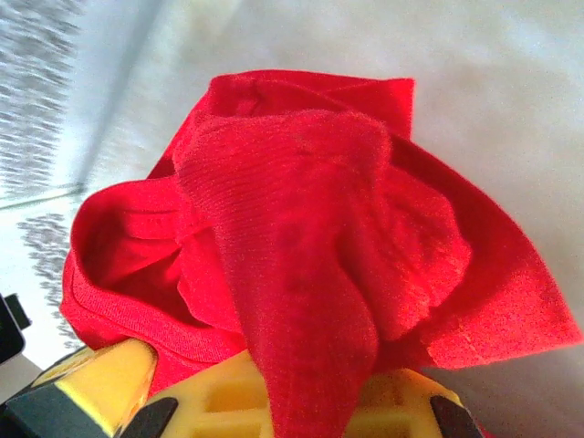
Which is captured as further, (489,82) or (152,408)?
(489,82)

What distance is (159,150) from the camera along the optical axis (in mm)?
332

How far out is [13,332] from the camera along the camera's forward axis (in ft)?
0.670

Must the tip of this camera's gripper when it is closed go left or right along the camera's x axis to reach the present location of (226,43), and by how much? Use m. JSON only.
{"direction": "left", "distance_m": 0.040}

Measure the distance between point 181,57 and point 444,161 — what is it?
8.16 inches

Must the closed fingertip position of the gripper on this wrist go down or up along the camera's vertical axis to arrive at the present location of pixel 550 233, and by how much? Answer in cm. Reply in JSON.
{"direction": "up", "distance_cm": 3.2}

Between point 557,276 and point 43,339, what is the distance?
780 millimetres

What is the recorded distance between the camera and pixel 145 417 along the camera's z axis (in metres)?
0.058

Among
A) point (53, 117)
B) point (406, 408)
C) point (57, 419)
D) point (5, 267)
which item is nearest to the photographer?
point (406, 408)

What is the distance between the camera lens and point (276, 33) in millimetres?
182

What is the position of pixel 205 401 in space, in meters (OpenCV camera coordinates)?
(-0.015, 0.032, 0.064)

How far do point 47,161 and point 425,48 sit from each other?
1.951ft

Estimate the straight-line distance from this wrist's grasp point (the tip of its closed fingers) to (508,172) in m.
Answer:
0.094

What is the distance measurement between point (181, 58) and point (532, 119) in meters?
0.231

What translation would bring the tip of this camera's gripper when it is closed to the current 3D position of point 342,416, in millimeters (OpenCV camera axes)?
(8, -4, -35)

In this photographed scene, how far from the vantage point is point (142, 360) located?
0.168 meters

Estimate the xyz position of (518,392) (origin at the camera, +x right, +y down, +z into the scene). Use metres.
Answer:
(0.090, 0.067, 0.141)

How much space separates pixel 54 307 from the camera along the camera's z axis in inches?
26.14

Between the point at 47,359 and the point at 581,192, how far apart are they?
0.796 m

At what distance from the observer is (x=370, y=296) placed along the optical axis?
0.072 meters

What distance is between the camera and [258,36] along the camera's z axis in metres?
0.192

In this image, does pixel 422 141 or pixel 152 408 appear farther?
pixel 422 141

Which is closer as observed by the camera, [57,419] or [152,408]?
[152,408]

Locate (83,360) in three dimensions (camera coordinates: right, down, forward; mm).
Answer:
(-100, 66, 171)

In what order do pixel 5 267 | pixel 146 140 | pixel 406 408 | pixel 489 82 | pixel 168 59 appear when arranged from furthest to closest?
1. pixel 5 267
2. pixel 146 140
3. pixel 168 59
4. pixel 489 82
5. pixel 406 408

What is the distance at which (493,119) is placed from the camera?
4.73 inches

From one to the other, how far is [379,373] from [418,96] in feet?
0.349
